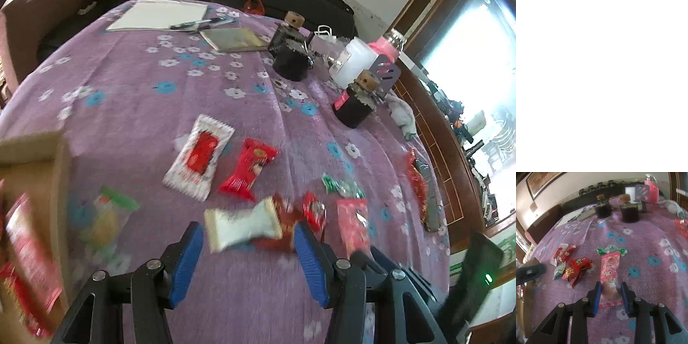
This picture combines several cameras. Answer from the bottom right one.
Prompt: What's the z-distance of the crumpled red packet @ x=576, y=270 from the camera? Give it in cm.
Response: 15 cm.

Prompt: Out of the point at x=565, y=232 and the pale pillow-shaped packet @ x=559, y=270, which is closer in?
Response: The pale pillow-shaped packet @ x=559, y=270.

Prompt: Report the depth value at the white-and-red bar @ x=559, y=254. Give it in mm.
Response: 223 mm.

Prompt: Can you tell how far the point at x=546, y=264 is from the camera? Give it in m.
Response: 0.24 m.

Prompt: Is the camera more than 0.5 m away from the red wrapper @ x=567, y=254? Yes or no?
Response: No.

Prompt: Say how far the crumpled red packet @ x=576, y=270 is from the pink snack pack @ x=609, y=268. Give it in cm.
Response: 6 cm.

